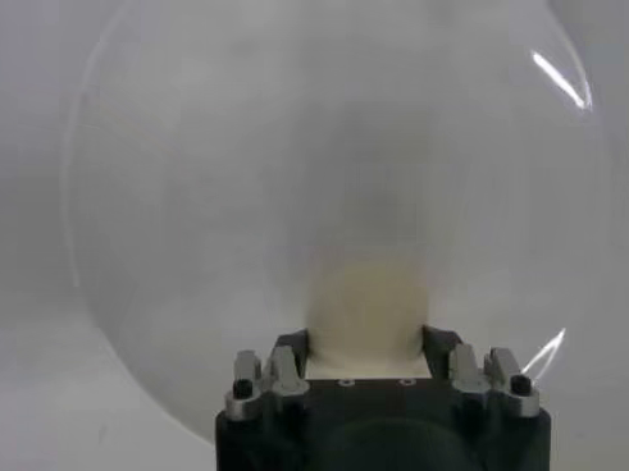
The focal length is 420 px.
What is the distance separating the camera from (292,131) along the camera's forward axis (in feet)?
0.80

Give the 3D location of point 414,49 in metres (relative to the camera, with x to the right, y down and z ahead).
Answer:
(0.060, -0.110, 0.247)

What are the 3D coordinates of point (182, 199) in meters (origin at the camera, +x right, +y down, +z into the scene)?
(-0.071, -0.020, 0.236)

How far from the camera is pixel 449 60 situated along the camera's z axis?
25.0 centimetres

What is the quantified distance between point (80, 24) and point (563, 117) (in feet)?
0.91

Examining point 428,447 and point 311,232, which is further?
point 311,232

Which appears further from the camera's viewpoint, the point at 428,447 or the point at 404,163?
the point at 404,163

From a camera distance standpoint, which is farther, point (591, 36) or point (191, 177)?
point (591, 36)

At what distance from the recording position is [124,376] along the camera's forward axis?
24.4 centimetres

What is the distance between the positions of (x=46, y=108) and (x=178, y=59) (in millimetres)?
73

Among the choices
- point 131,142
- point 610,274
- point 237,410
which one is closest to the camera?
point 237,410

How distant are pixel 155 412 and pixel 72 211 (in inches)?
4.73

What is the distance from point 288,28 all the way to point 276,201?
0.312 ft

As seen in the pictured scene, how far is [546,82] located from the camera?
0.24m

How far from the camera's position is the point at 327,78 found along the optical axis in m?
0.24

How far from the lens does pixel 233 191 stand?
0.788 ft

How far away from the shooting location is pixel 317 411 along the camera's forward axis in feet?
0.48

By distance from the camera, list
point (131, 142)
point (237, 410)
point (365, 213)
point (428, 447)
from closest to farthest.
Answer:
point (428, 447) → point (237, 410) → point (131, 142) → point (365, 213)

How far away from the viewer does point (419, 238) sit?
0.26 metres

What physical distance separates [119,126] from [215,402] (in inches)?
6.20

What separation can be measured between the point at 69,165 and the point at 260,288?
4.53 inches

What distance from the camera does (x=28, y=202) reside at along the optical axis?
23.2 centimetres

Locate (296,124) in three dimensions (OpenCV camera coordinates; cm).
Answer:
(-1.0, -6.3, 24.2)
